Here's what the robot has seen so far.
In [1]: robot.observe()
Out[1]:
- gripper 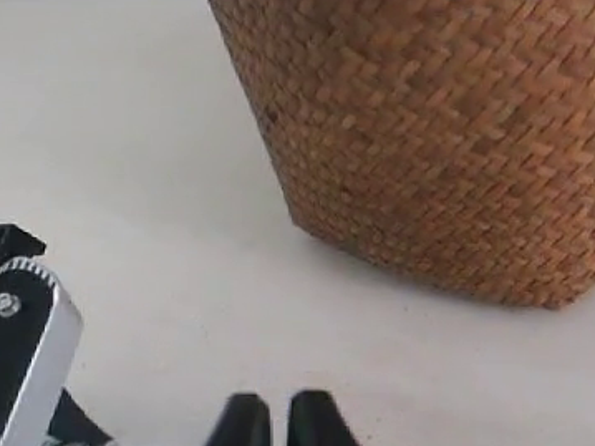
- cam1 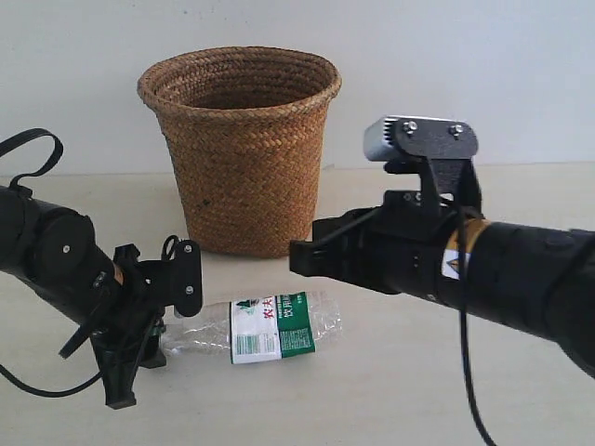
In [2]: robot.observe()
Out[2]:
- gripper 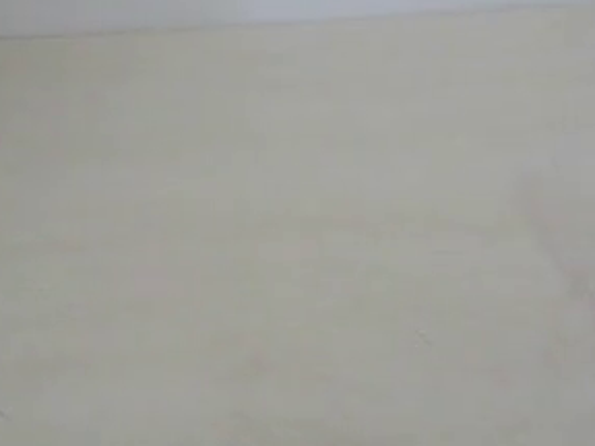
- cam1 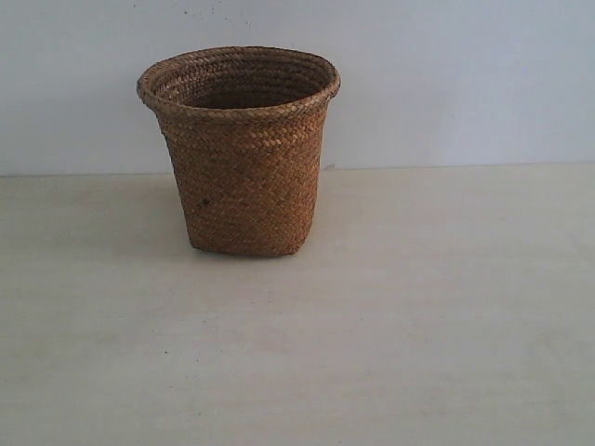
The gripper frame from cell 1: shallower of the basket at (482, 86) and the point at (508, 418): basket at (482, 86)
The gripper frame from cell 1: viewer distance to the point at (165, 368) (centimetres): 41.0
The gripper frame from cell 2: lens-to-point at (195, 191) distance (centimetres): 49.4
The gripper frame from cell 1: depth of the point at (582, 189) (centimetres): 31.2
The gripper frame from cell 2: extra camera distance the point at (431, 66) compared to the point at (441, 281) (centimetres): 17.5
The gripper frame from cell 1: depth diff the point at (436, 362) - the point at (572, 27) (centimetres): 9.8
